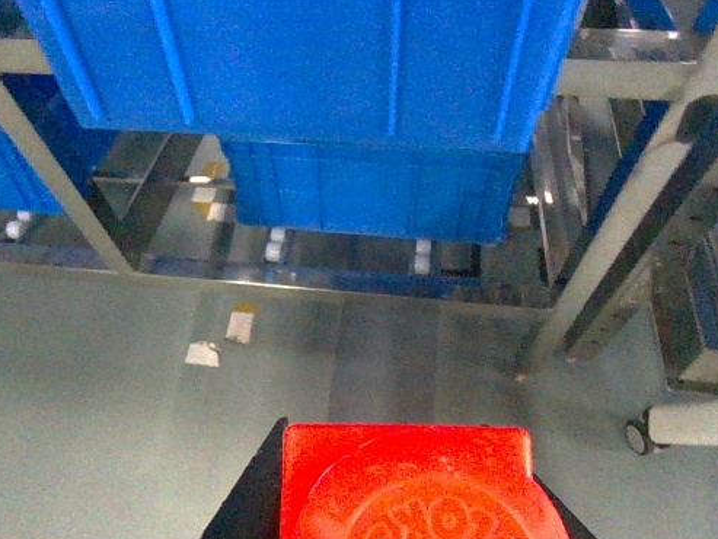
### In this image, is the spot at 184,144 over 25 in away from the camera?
yes

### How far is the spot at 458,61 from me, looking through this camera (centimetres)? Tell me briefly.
In this image, the depth of the spot at 458,61 is roughly 34 cm.

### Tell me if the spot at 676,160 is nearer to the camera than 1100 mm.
yes

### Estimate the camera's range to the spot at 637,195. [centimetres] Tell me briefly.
In camera coordinates, the spot at 637,195 has a depth of 61 cm.

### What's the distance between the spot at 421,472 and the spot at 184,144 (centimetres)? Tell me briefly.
Going straight from the spot at 421,472 to the spot at 184,144 covers 105 cm.

